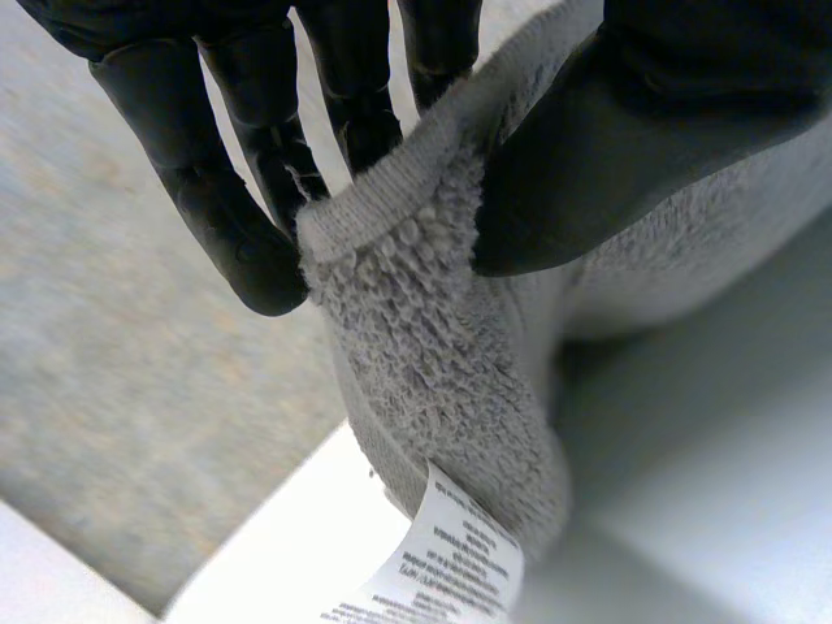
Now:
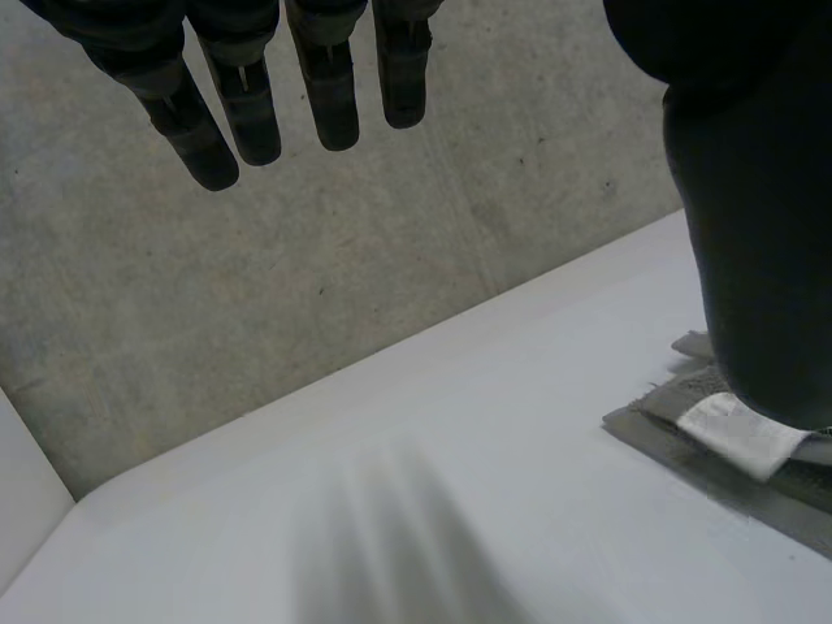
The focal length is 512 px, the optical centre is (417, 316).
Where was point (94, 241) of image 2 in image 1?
[92, 369]
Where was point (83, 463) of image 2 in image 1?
[154, 581]
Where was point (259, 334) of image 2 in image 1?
[276, 399]
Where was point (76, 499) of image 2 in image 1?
[157, 614]
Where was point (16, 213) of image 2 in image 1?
[10, 370]
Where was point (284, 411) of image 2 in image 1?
[325, 461]
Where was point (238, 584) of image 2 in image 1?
out of view
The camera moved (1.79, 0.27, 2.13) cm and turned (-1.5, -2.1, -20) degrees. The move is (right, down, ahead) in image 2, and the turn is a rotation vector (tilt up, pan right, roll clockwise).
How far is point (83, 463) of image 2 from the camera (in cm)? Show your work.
Match in image 1: (154, 581)
Lens distortion: small
Corrected for the turn = (154, 581) rotated by (1.5, 2.1, 20) degrees = (110, 460)
Shift in x = 110 − 83 = 27 px
Pixels from centre = 110 − 417 = -307 px
Depth = (focal length × move right − pixels from centre × move ahead) ÷ shift = (512 × 1.79 − (-307) × 2.13) ÷ 27 = (916.48 − (-653.91)) ÷ 27 = 1570.39 ÷ 27 = 58.2 cm
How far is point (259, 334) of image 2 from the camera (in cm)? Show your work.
Match in image 1: (276, 399)
Lens distortion: small
Corrected for the turn = (276, 399) rotated by (1.5, 2.1, 20) degrees = (279, 336)
Shift in x = 279 − 259 = 20 px
Pixels from centre = 279 − 417 = -138 px
Depth = (focal length × move right − pixels from centre × move ahead) ÷ shift = (512 × 1.79 − (-138) × 2.13) ÷ 20 = (916.48 − (-293.94)) ÷ 20 = 1210.42 ÷ 20 = 60.5 cm
